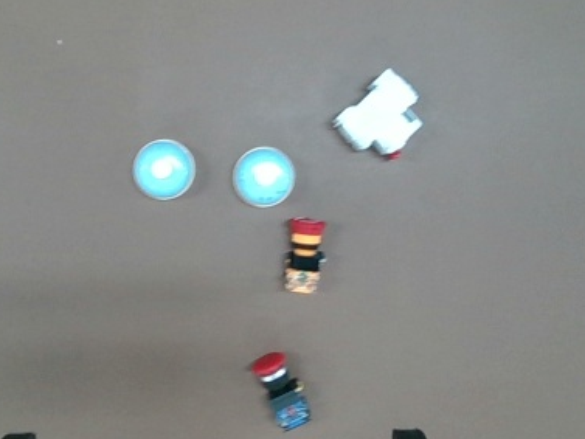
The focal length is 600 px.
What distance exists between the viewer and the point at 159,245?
650 millimetres

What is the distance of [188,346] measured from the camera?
65.9 cm

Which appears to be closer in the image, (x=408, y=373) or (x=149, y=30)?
(x=149, y=30)

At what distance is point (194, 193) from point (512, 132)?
354 mm

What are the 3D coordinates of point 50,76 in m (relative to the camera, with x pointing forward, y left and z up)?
(0.629, 0.260, 0.153)

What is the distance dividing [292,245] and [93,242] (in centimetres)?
21.7

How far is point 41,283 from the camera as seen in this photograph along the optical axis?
64.1 centimetres

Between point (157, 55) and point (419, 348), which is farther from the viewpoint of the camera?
point (419, 348)

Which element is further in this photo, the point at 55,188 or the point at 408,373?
the point at 408,373

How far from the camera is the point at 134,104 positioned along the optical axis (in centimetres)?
63.8

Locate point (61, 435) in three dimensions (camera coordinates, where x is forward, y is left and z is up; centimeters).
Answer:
(65.4, 25.9, -24.2)

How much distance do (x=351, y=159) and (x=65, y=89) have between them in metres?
0.317

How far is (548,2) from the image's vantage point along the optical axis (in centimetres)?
66.5

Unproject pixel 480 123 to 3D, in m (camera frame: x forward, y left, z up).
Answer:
(0.668, -0.204, 0.105)

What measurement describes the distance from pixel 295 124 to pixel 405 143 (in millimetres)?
122

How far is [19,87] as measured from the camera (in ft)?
2.056

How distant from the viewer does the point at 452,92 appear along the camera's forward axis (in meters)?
0.663

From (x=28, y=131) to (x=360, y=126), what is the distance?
1.161 ft

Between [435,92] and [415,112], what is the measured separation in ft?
0.100

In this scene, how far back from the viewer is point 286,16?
644mm

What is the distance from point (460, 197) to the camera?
67.2cm
